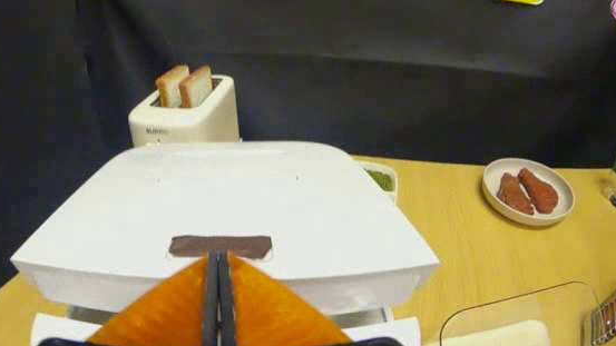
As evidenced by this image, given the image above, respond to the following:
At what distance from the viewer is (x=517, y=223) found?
1.746 ft

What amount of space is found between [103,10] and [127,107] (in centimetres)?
27.8

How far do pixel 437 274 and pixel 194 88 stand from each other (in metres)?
0.463

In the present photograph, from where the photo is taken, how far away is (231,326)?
10.2cm

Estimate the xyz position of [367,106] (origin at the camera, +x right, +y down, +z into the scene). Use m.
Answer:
(0.132, -0.159, 0.756)

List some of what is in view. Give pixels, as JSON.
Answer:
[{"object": "button", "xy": [221, 246]}]

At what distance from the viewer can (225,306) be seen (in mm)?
114

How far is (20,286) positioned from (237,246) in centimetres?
36.9

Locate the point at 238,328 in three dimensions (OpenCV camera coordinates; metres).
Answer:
(-0.018, 0.057, 0.102)

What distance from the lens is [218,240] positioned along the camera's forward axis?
7.37 inches

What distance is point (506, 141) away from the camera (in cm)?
78.4

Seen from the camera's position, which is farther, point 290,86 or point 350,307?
point 290,86

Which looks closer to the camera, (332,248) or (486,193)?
(332,248)

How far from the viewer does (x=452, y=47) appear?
26.45 inches

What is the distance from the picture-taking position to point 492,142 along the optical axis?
0.789 meters

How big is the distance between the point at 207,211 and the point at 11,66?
2.151 feet

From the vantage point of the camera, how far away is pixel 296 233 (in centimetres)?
20.3

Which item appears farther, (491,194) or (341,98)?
(341,98)
